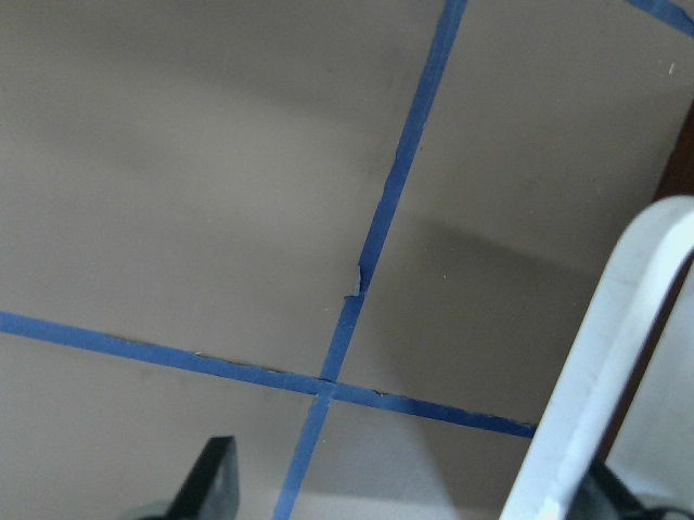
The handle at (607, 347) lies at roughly 16cm from the camera.
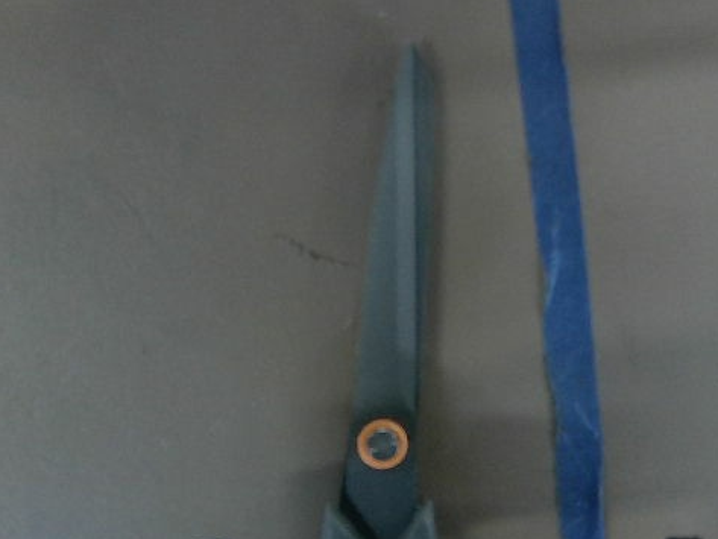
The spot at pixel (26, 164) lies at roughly 15cm from the camera.
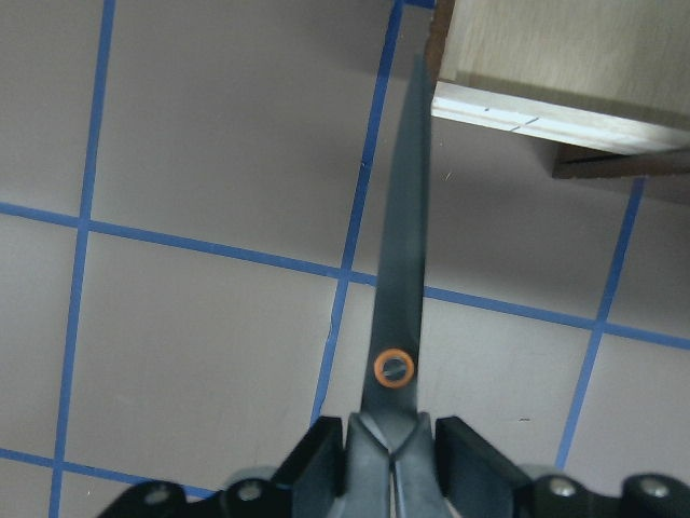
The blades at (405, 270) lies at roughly 14cm from the camera.
